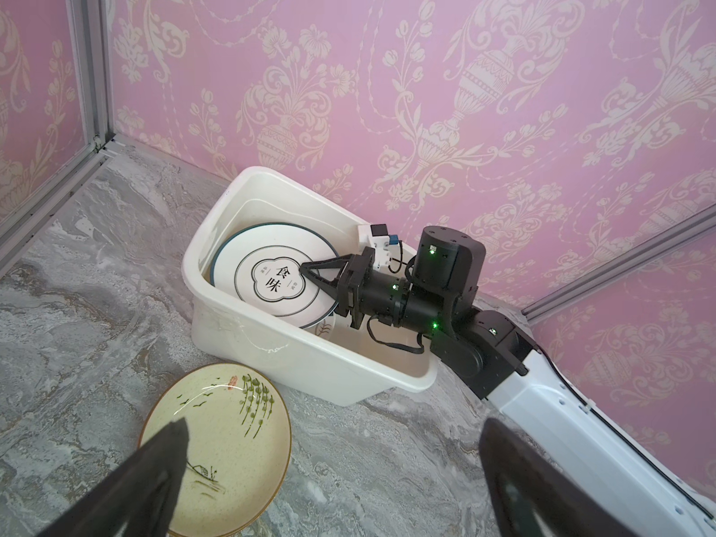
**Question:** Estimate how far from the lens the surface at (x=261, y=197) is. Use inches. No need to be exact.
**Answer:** 18

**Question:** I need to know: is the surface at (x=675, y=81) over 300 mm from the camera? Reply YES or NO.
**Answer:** YES

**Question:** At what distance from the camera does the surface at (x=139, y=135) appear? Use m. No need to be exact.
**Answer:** 0.58

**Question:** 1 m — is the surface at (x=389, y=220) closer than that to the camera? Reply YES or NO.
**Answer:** YES

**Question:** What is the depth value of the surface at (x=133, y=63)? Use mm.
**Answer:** 491

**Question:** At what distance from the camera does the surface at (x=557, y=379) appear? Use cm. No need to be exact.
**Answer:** 32

